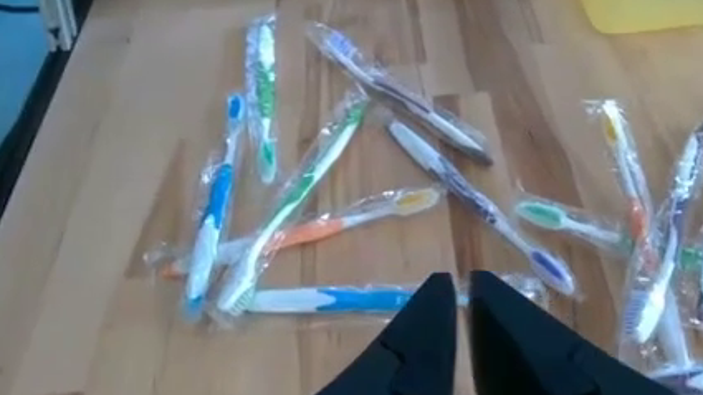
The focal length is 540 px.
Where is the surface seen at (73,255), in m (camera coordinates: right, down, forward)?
(-0.181, 0.038, 0.375)

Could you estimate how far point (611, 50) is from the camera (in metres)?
0.406

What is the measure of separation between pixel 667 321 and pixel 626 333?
0.023 metres

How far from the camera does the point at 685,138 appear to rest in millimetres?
346

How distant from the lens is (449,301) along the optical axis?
88 mm

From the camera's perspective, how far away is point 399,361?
0.218 ft

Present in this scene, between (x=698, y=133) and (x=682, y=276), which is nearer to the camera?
(x=682, y=276)

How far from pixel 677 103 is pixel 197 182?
352 mm

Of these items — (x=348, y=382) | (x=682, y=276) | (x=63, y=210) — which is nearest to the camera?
(x=348, y=382)

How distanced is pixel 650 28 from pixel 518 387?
1.440 ft

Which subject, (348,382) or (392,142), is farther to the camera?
(392,142)

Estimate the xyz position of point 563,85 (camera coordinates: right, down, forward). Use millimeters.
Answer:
(162, -86, 392)

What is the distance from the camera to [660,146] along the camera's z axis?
345mm

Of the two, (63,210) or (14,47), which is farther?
(14,47)

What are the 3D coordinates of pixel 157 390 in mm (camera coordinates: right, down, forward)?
(-106, 107, 309)

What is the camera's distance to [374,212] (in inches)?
13.81

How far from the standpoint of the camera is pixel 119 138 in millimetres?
434

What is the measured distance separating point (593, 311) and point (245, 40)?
0.358 m

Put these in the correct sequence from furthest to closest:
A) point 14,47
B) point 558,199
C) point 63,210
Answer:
point 14,47 → point 63,210 → point 558,199

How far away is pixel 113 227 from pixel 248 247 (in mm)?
109

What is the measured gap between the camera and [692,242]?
11.56 inches

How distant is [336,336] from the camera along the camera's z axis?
1.012 feet

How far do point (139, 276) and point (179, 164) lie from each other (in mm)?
91
